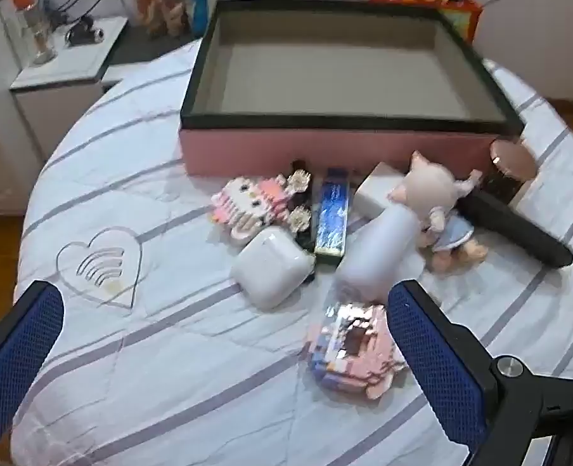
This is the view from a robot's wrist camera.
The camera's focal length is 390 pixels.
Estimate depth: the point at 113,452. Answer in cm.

18.1cm.

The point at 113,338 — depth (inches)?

8.7in.

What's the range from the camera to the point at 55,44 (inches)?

39.4in.

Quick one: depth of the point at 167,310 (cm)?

23.6cm.

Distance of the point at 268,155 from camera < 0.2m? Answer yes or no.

No.

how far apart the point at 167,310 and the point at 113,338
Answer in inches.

1.5in.

